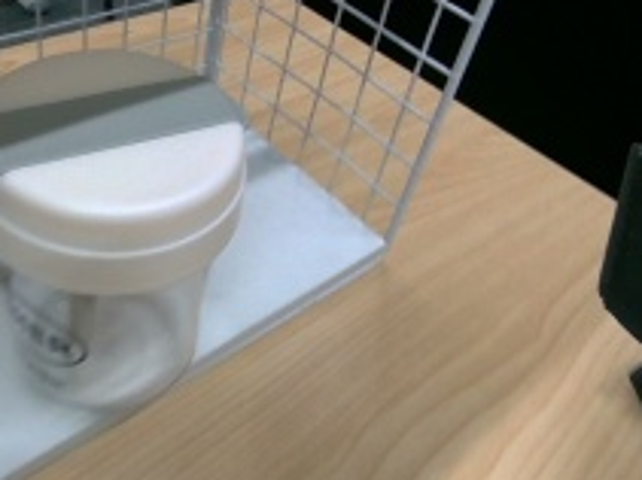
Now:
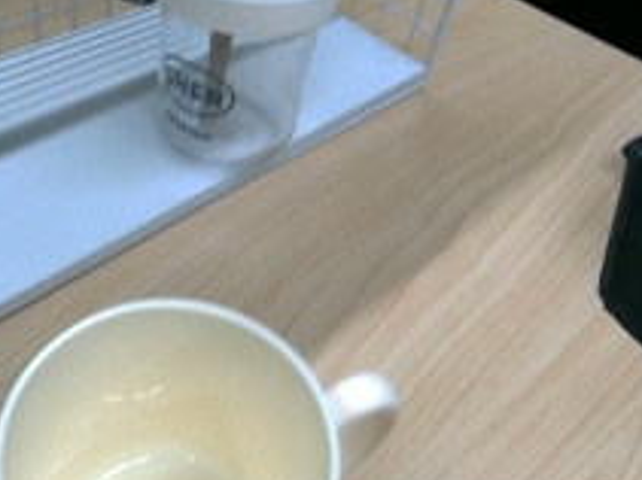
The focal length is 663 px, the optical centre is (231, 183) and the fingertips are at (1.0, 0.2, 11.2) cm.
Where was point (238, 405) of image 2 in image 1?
out of view
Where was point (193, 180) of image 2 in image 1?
[49, 427]
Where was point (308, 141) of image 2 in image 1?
[222, 353]
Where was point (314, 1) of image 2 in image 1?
[188, 247]
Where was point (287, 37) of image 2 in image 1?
[156, 285]
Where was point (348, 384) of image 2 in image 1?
out of view
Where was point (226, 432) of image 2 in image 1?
out of view
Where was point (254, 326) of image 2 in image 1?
out of view
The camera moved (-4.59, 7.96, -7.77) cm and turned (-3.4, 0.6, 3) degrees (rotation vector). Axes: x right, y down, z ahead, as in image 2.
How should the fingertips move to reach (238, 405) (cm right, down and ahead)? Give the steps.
Match in image 1: out of view, so can't triangulate
Depth: about 20.6 cm
Right of the camera = (x - centre x) * depth / focal length = (238 - 231) * 20.6 / 663 = 0.2 cm
Down from the camera = (y - centre y) * depth / focal length = (405 - 183) * 20.6 / 663 = 6.9 cm
Offset = (right, down, depth) - fingertips = (0.2, 6.9, 20.6) - (1.0, 0.2, 11.2) = (-0.8, 6.7, 9.4) cm
Between the fingers? no
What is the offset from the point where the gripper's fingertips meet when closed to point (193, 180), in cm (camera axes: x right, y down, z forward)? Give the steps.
Match in image 1: (49, 427)
Lens distortion: small
With the camera's turn undone = (49, 427) rotated by (3.4, -0.6, -3) degrees = (57, 393)
Shift in y = 393 - 180 = 213 px
Pixels from centre = 393 - 183 = 210 px
Depth = (focal length * move down - pixels from centre * move ahead) / shift = (663 * 7.96 - 210 * (-7.77)) / 213 = (5277.48 - (-1631.7)) / 213 = 6909.18 / 213 = 32.4 cm
Right of the camera = (x - centre x) * depth / focal length = (193 - 231) * 32.4 / 663 = -1.9 cm
Down from the camera = (y - centre y) * depth / focal length = (180 - 183) * 32.4 / 663 = -0.1 cm
Offset = (right, down, depth) - fingertips = (-1.9, -0.1, 32.4) - (1.0, 0.2, 11.2) = (-2.9, -0.3, 21.2) cm
Between the fingers? no
